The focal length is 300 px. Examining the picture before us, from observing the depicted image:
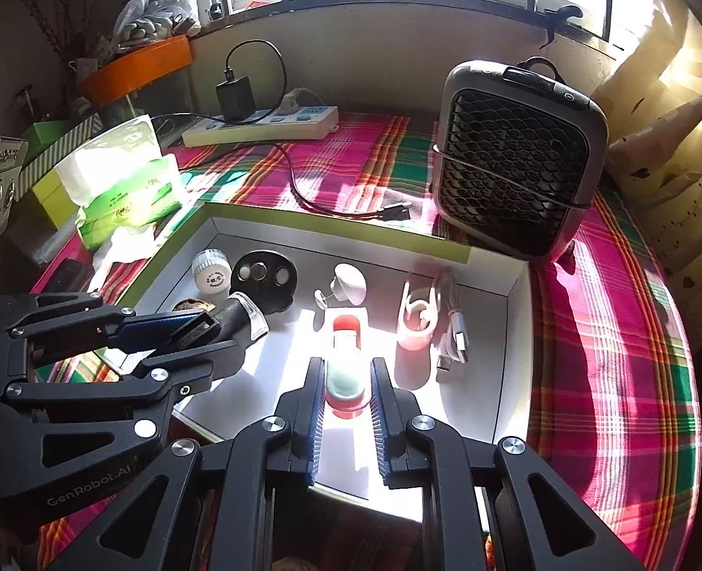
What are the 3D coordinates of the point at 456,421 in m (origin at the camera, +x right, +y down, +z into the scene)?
(0.055, 0.070, 0.137)

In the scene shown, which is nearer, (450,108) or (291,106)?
(450,108)

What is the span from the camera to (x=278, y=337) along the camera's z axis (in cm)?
17.5

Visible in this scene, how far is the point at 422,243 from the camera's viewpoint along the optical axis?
7.00 inches

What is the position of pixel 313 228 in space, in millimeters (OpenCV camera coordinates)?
(-26, -39, 200)

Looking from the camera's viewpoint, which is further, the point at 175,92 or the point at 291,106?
the point at 175,92

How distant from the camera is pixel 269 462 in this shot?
0.07 m

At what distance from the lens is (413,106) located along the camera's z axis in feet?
1.43

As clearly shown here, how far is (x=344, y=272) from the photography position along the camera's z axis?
0.17 meters

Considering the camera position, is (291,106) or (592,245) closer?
(592,245)

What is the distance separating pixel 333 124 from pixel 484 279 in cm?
31.9

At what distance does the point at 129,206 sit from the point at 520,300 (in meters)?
0.36

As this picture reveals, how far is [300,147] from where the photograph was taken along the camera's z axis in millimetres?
344

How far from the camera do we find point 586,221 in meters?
0.24

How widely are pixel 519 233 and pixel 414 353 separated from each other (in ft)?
0.37

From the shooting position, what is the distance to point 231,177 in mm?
308

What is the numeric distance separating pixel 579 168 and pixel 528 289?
0.08 m

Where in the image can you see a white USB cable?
[457,335]
